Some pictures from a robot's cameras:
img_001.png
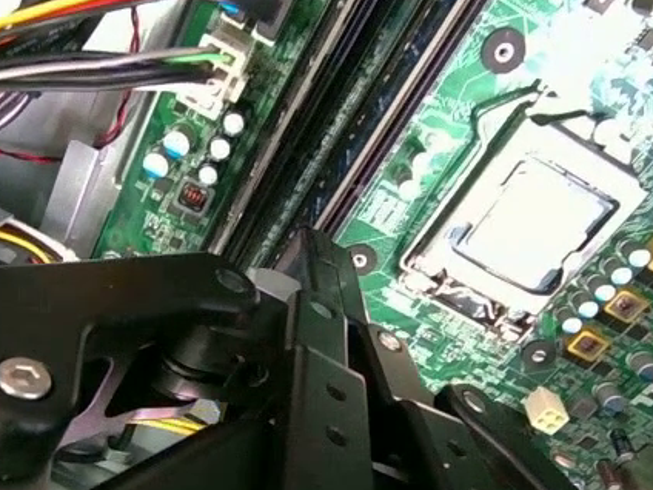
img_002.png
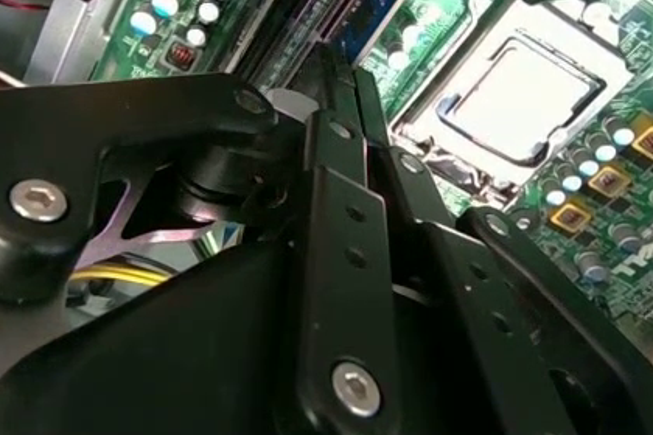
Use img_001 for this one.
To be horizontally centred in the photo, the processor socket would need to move left.
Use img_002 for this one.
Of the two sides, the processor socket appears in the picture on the right.
